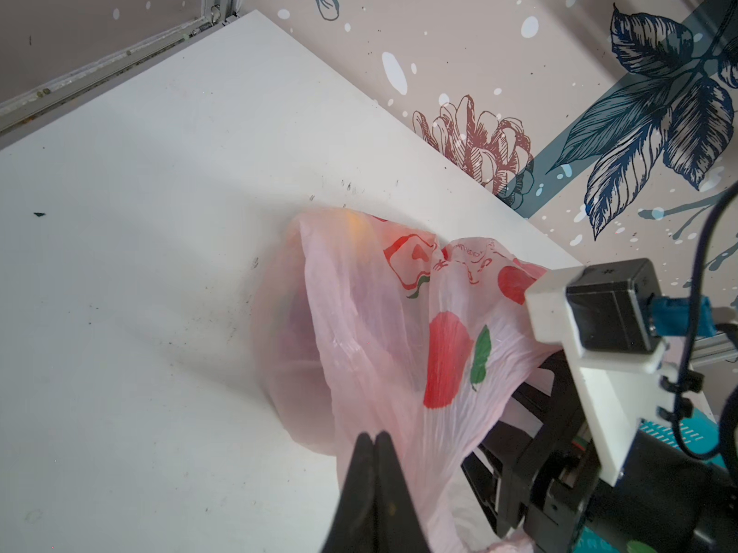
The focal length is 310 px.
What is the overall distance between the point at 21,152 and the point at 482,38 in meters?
0.535

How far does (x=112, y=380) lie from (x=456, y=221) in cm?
43.9

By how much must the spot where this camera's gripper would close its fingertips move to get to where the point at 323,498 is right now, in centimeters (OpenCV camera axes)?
(-3.3, 10.3, 13.6)

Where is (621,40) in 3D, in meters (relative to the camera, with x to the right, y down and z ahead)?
(0.347, -0.303, 0.419)

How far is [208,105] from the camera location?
1.115 feet

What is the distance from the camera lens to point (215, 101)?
34.7cm

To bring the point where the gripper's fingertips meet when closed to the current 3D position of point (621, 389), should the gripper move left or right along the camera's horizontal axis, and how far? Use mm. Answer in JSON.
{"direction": "right", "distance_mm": 122}

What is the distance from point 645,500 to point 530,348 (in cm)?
7.8

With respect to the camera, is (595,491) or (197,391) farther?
(197,391)

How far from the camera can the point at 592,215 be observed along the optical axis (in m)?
0.603

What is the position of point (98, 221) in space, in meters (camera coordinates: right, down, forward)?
(-0.204, -0.039, 0.237)

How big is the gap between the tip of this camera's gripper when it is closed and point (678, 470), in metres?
0.161

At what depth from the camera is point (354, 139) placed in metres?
0.446

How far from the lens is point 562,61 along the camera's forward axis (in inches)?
17.65

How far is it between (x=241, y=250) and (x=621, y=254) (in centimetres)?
74.3

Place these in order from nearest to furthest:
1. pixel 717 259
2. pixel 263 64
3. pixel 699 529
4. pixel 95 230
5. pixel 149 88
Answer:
pixel 699 529 < pixel 95 230 < pixel 149 88 < pixel 263 64 < pixel 717 259

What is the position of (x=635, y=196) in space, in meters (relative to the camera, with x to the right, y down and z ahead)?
(0.486, -0.137, 0.560)

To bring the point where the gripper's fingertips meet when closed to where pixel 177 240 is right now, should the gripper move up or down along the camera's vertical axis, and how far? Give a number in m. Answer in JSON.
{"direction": "up", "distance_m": 0.077}

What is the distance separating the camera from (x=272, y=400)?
0.242 metres

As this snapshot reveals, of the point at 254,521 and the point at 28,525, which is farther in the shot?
the point at 254,521

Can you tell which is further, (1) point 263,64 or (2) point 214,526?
(1) point 263,64

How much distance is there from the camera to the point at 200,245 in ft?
0.879

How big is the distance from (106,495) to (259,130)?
0.331 metres

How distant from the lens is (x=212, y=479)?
20.4 centimetres

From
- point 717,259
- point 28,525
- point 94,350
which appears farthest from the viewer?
point 717,259

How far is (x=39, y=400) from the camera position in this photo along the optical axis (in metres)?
0.181

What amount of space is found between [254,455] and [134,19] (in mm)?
472
